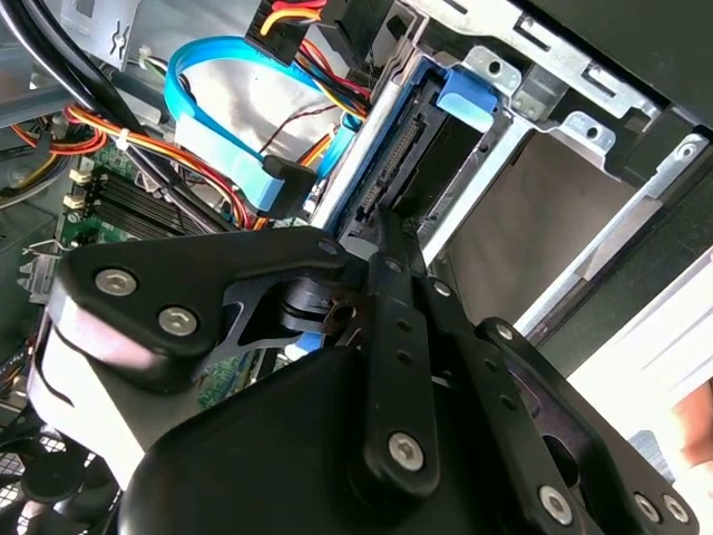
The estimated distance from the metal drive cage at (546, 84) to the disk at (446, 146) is 33mm.
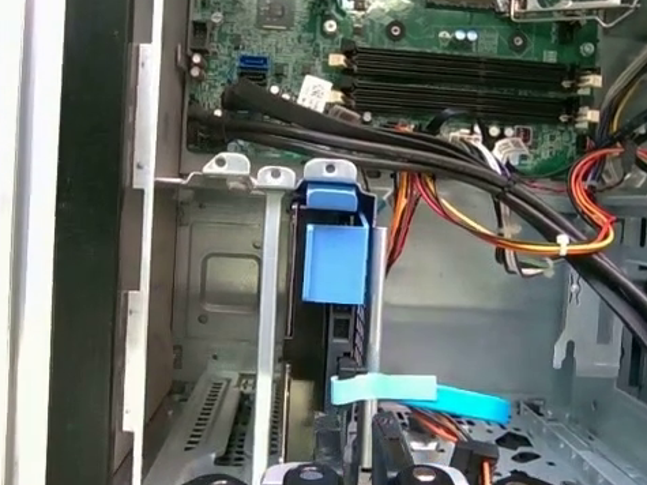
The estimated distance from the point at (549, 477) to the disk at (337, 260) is 172mm.
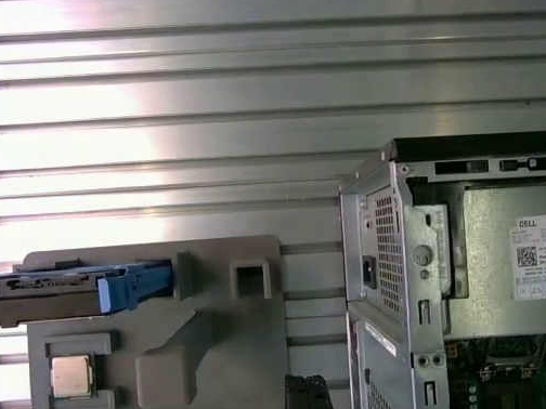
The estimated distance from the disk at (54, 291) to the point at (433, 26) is 367mm.
